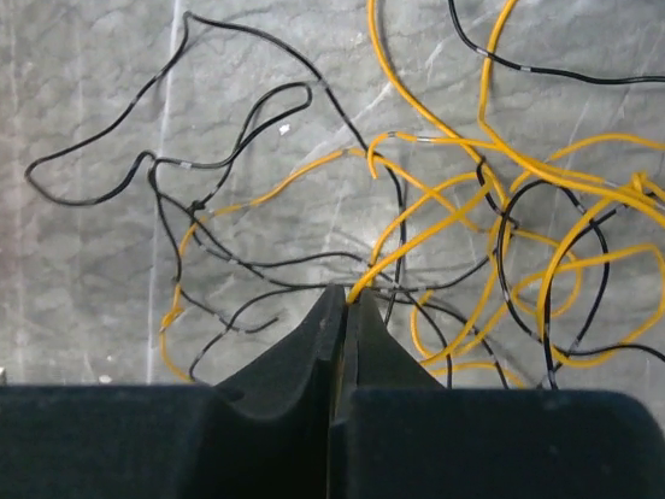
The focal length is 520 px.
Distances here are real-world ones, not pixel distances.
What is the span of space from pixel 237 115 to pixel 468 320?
0.363 feet

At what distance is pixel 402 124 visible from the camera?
168 millimetres

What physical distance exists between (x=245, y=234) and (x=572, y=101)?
0.415ft

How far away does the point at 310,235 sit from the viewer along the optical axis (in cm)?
19.7

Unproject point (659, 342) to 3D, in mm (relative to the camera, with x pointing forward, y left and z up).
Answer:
(162, -106, -30)

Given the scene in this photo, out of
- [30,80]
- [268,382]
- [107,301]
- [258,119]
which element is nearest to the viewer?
[268,382]

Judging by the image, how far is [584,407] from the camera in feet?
0.104

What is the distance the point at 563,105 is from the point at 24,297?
264 mm

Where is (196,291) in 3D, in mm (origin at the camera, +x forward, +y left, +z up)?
(229, 58, -18)

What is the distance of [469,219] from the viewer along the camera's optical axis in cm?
17.1

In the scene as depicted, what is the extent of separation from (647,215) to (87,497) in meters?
0.162

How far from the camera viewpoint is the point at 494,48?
14.9 centimetres

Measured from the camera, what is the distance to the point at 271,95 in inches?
7.15

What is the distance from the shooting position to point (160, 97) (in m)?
0.199

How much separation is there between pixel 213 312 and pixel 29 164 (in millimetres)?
106

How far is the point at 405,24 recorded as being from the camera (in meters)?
0.156

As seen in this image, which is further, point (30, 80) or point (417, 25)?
point (30, 80)

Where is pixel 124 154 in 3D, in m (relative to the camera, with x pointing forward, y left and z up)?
(0.216, 0.084, 0.038)

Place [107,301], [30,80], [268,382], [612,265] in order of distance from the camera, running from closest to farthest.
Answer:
[268,382] < [612,265] < [30,80] < [107,301]

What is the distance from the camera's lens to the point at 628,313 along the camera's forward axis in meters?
0.163

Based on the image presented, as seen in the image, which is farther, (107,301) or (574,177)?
(107,301)

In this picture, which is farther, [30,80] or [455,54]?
[30,80]

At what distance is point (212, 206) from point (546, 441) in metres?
0.190
